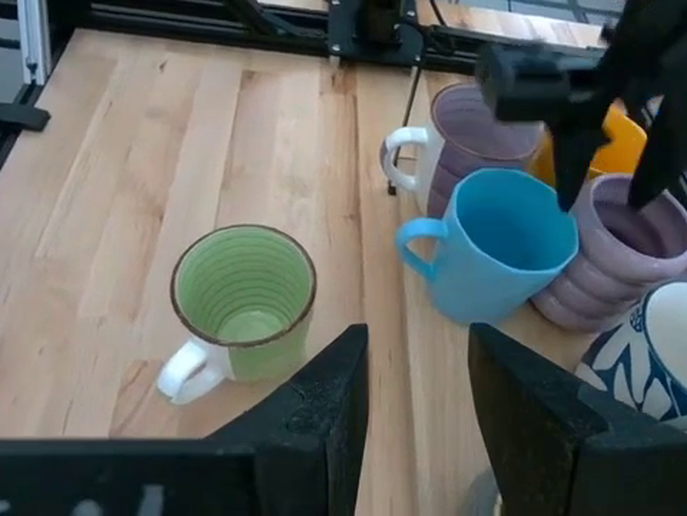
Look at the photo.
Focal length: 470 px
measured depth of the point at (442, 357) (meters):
0.348
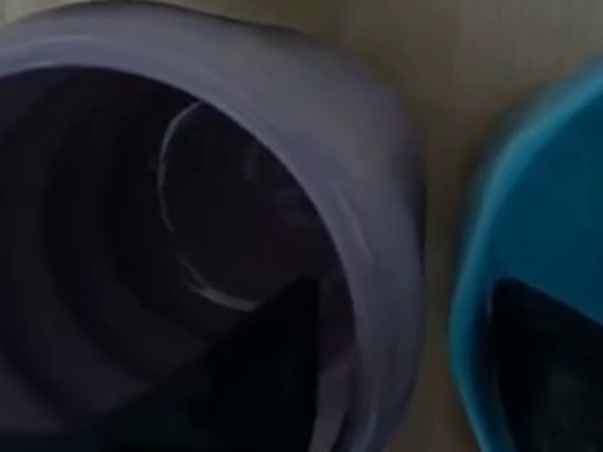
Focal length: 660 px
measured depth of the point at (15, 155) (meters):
0.111
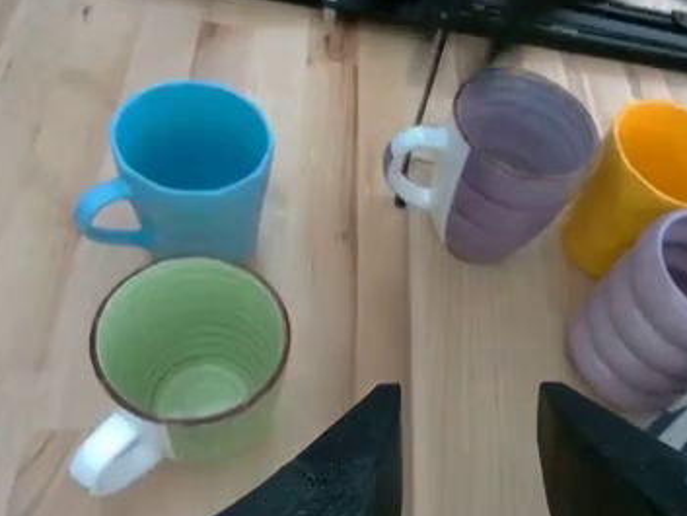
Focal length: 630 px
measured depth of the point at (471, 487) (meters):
0.338
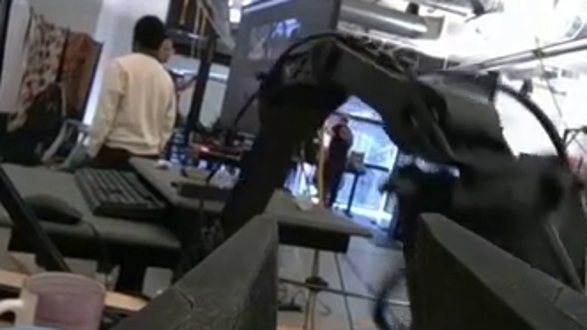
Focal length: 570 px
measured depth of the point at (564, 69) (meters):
4.938
